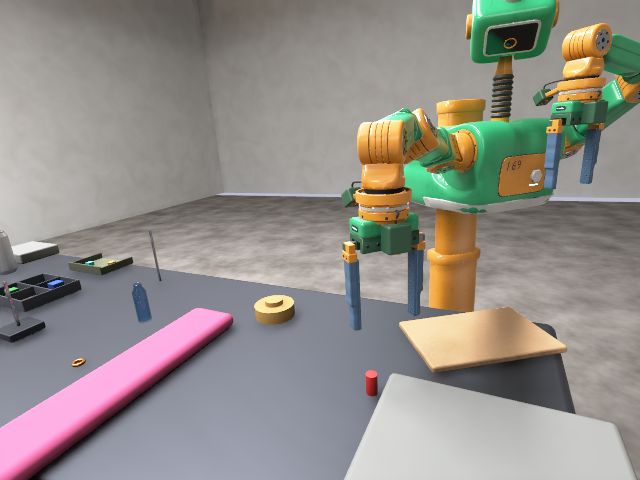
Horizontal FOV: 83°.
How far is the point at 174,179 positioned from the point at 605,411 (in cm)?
719.2

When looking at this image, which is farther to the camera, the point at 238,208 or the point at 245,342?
the point at 238,208

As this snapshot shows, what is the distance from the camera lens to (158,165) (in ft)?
22.258

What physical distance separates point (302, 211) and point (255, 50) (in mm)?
3628

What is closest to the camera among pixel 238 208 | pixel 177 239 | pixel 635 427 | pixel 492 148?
pixel 492 148

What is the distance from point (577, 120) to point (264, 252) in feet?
11.379

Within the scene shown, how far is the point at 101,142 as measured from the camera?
5788mm

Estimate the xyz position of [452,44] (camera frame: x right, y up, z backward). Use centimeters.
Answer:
(206.4, 304.6, -564.9)

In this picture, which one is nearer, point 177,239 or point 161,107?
point 177,239

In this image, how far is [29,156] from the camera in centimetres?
491.6

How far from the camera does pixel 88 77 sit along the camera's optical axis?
18.181 ft

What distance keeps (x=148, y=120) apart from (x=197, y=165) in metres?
1.365

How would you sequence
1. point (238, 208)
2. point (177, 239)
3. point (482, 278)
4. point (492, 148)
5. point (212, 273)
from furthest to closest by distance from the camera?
1. point (238, 208)
2. point (177, 239)
3. point (212, 273)
4. point (482, 278)
5. point (492, 148)

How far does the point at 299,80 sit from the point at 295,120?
730mm

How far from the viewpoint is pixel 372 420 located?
39.8 cm

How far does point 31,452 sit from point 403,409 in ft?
1.383

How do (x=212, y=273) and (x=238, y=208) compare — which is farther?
(x=238, y=208)

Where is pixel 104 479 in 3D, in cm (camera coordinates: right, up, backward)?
(-23.7, -26.4, -40.0)

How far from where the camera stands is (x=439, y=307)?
3.609ft

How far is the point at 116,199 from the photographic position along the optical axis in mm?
6081

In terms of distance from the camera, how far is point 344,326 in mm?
678

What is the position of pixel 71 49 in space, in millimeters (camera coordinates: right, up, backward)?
(-3632, 2784, -5300)

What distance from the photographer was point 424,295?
2.673 m
